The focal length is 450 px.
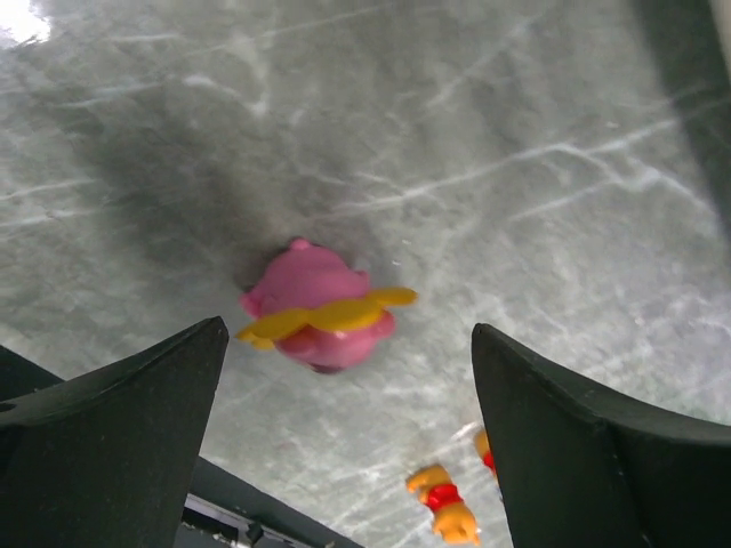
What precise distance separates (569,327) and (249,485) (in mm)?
211

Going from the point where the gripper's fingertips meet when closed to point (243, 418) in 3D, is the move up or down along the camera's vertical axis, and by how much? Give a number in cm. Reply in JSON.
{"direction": "down", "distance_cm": 5.0}

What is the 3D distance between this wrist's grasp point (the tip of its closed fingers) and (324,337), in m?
0.025

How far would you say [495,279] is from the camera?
0.223 metres

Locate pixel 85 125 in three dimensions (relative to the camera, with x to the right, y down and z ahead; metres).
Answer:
(-0.078, -0.043, 0.124)

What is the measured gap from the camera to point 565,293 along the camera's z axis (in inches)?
9.93

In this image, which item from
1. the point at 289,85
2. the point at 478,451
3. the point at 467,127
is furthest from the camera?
the point at 478,451

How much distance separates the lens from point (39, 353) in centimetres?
15.7

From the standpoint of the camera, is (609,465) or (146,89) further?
(146,89)

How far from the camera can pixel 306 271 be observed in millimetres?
152

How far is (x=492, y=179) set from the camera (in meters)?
0.188

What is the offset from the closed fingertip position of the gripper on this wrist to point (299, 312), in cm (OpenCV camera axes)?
(-1.3, -0.7, -2.0)

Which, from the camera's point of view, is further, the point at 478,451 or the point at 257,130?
the point at 478,451

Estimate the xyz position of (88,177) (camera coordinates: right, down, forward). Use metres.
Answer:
(-0.082, -0.030, 0.132)

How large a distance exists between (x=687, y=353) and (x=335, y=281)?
35.6 centimetres

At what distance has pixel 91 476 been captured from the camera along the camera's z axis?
0.255ft

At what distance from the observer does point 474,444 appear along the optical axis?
12.30 inches

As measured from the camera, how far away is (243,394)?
0.204m

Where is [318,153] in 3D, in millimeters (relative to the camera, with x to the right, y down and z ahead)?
(-16, -42, 153)

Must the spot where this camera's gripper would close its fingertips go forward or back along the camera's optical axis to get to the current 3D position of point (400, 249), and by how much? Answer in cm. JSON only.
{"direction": "forward", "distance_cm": 4.1}

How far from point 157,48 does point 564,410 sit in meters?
0.133

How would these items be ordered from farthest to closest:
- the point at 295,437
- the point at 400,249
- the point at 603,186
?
the point at 295,437 → the point at 603,186 → the point at 400,249

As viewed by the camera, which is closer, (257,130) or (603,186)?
(257,130)

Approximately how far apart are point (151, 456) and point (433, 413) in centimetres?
19.9

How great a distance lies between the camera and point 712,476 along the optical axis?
49 millimetres

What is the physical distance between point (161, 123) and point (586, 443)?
0.134 meters

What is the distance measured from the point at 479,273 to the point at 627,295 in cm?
12.6
